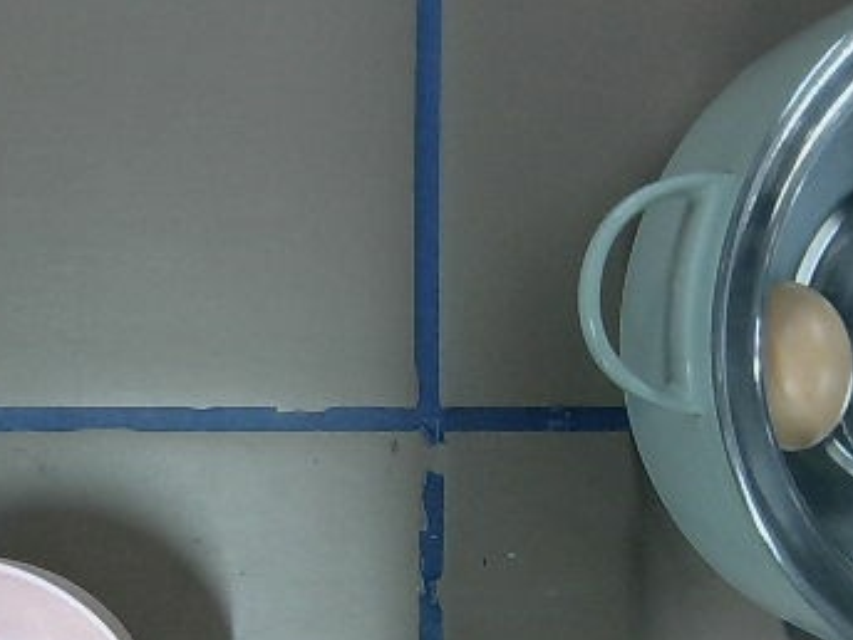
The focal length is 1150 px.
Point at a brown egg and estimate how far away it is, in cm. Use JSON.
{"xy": [807, 360], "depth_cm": 38.7}
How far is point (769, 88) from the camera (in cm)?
35.3
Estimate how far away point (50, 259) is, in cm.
45.9
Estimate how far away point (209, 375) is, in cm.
46.5
